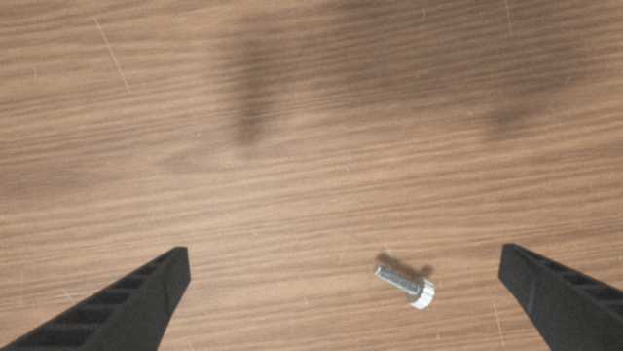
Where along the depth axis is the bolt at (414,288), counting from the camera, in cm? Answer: Estimated at 18.1 cm.
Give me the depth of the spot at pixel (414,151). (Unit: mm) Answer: The camera is 170 mm from the spot at pixel (414,151).
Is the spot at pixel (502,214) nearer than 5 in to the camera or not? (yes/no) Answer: no
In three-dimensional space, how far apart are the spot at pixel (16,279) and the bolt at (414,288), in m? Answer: Just about 0.190 m.
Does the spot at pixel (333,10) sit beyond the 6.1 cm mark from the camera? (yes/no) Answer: yes
